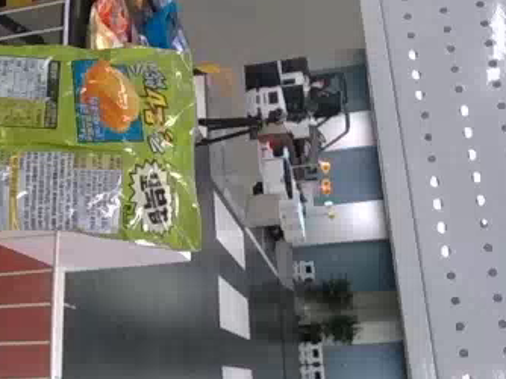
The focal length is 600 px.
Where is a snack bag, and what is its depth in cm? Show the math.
Position in the image: (38, 137)
Edges: (38, 228), (41, 45)
Size in the image = √((41 - 38)² + (228 - 45)²) = 183 px
True size ≈ 14.0 cm
Depth = focal length × true size / size in the image = 600 × 14.0 / 183 = 45.9 cm
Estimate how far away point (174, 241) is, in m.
0.446
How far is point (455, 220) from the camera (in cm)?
39.1
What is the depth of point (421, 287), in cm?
38.3
